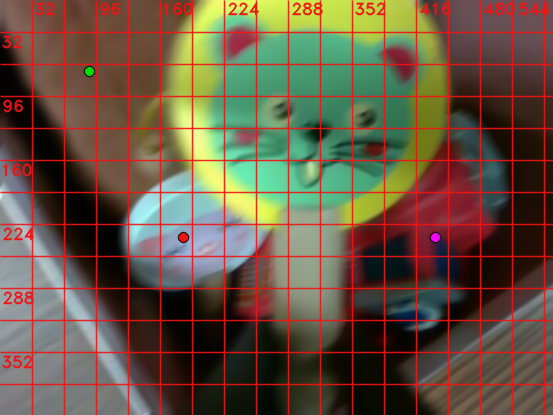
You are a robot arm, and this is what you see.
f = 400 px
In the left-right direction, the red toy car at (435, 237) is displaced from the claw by 4.0 cm to the right.
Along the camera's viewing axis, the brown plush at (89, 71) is 10.8 cm out.
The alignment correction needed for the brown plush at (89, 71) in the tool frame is 6.0 cm to the left and 5.4 cm up.
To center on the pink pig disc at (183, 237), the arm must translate left.
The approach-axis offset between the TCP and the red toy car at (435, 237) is 3.7 cm.
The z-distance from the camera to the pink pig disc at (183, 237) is 13.0 cm.
